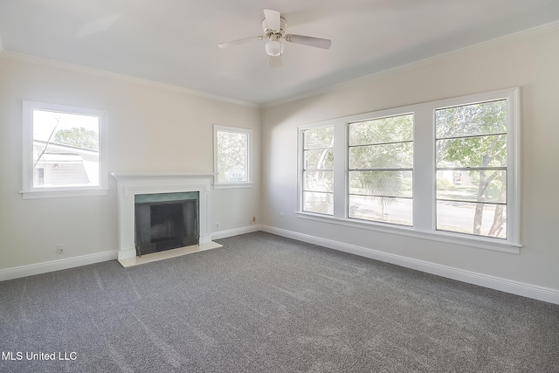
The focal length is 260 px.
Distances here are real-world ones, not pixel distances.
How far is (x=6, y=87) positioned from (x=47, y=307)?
9.28ft

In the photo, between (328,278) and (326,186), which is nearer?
(328,278)

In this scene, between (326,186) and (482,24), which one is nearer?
(482,24)

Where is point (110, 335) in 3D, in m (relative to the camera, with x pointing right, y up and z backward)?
(-1.44, -1.26, -2.24)

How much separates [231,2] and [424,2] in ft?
5.74

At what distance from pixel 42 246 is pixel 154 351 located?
9.28ft

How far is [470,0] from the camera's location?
2.35 metres

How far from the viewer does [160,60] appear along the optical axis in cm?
360

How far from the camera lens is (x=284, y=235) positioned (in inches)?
224

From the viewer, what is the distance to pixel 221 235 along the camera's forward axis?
217 inches

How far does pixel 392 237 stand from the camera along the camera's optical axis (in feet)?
13.2

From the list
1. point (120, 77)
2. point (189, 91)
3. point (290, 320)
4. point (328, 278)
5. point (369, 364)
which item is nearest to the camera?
point (369, 364)

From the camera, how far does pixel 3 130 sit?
335cm

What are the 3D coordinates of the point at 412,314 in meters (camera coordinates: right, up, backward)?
(1.31, -1.25, -2.59)

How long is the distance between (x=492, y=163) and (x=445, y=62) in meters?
1.44

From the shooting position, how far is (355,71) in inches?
157

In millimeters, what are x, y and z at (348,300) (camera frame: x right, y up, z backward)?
(749, -1240, -2871)

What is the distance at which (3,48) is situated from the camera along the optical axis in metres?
3.21

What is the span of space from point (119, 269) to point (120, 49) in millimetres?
2950

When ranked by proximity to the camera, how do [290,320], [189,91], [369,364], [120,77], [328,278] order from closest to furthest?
[369,364]
[290,320]
[328,278]
[120,77]
[189,91]

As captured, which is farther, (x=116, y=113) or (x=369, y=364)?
(x=116, y=113)

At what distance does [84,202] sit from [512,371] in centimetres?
512

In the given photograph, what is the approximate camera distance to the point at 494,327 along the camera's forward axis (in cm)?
236
